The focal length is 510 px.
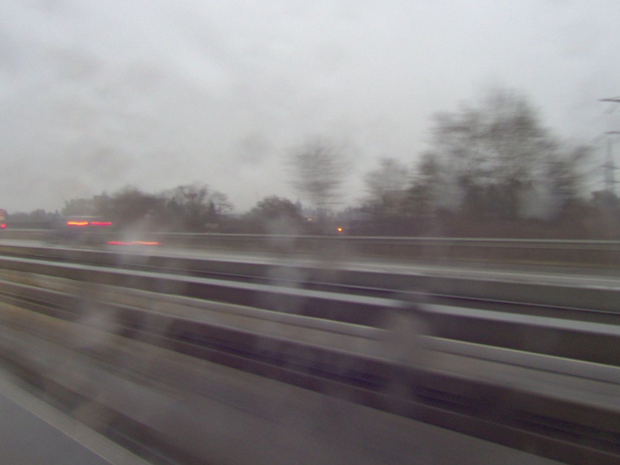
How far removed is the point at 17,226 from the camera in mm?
53439

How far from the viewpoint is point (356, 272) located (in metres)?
4.90

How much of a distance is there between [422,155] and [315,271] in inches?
1569

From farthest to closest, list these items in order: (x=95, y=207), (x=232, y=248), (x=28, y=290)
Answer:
(x=232, y=248)
(x=28, y=290)
(x=95, y=207)

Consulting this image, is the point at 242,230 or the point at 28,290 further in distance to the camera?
the point at 242,230

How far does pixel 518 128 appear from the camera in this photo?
35.3 metres

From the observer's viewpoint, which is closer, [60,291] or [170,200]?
[60,291]

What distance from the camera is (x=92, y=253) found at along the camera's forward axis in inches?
341

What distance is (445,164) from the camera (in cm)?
3928

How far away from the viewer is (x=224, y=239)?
27402mm

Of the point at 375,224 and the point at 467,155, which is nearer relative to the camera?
the point at 375,224

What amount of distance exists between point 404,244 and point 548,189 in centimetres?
2236

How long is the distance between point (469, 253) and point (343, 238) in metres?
7.96

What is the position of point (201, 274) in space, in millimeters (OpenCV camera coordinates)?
(-1473, 548, 7037)

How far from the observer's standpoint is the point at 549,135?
35.0 meters

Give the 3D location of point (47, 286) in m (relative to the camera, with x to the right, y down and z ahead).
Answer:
(-5.69, 1.14, 11.29)

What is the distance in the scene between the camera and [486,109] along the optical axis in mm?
39199

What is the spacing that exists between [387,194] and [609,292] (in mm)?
40540

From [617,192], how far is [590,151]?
3582 mm

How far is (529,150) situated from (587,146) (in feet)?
14.5

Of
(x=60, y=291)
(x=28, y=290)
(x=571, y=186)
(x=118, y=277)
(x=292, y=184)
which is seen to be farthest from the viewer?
(x=571, y=186)

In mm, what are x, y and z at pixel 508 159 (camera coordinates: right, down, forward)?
(14171, -5033, 36263)

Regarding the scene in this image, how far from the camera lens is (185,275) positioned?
741 centimetres
